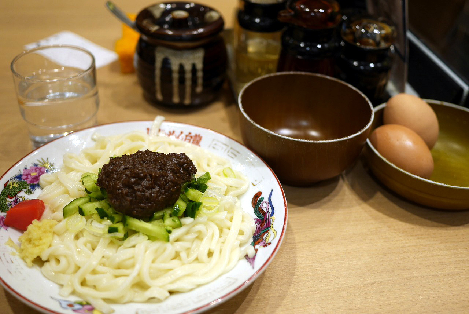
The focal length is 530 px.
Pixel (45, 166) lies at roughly 417 mm from the camera.
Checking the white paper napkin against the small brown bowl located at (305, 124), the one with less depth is the small brown bowl.
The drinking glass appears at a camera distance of 478 mm.
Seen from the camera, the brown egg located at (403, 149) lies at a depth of 434 mm.
